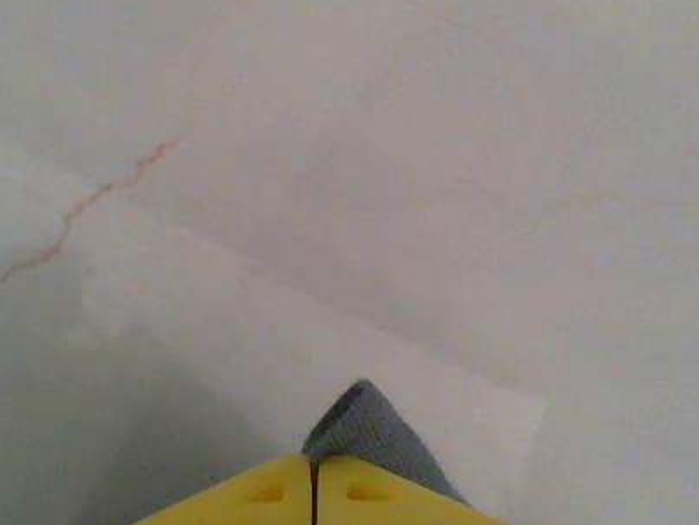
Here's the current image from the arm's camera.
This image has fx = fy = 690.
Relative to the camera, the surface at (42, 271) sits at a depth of 7 inches.
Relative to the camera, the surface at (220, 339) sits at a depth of 7 inches.
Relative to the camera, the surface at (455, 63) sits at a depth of 9 inches.
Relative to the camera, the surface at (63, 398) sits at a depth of 7 inches.
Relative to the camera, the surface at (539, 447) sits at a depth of 9 inches.
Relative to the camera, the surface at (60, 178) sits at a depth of 7 inches.
